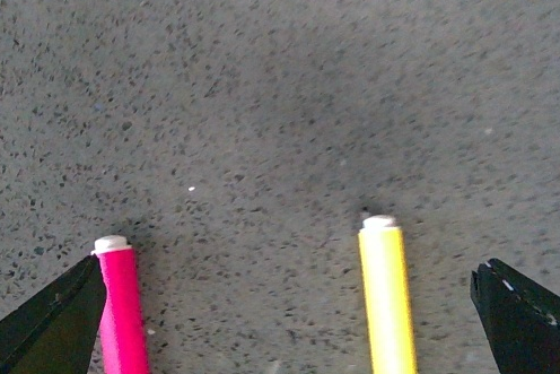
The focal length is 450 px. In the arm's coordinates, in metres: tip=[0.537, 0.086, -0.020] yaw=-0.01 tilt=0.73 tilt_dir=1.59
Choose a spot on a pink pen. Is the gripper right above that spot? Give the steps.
Pink pen: at (121, 325)
Where the gripper would land: (269, 269)
Gap right in the picture: about -0.051 m
Gap up in the picture: about -0.020 m
Picture right, in the arm's axes = (cos(yaw), sin(yaw)) = (cos(-0.01), sin(-0.01)) = (1.000, -0.010)
Picture up, in the arm's axes = (-sin(yaw), cos(yaw)) = (0.010, 1.000)
Move = gap right * picture right + gap up * picture up = -0.051 * (1.000, -0.010) + (-0.020) * (0.010, 1.000) = (-0.051, -0.019) m
New position = tip + move = (0.537, 0.086) + (-0.051, -0.019) = (0.486, 0.067) m
Distance to move = sqrt((-0.051)^2 + (-0.019)^2) = 0.054 m
Lined up (within 0.02 m)? 0.054 >= 0.02, so no
